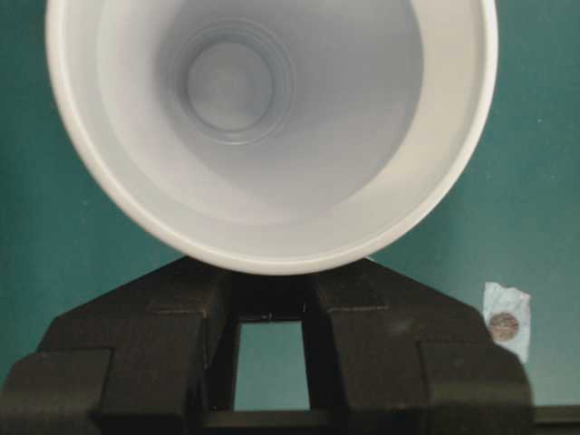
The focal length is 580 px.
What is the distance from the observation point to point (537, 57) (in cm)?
20.2

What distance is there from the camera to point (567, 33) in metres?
0.20

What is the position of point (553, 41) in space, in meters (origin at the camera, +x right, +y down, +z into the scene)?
(0.096, -0.061, 0.201)

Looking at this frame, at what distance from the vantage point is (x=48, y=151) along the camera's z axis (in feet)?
0.69

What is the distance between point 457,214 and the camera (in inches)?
8.31

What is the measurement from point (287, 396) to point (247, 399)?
0.01m

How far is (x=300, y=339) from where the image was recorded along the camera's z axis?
219 mm

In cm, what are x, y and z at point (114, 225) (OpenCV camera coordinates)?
(-6.1, 0.4, 21.5)

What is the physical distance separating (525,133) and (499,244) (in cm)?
4.1

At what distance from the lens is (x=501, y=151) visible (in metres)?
0.21

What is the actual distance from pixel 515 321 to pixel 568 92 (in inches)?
3.37

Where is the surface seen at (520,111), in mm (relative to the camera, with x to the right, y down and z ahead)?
(86, -36, 205)

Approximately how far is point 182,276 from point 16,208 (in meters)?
0.13

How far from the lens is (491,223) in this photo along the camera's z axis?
0.21 meters

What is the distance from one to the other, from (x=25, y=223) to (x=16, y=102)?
45 mm

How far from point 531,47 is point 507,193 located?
0.171 ft

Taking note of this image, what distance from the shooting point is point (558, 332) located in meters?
0.22

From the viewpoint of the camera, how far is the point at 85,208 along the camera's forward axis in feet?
0.70
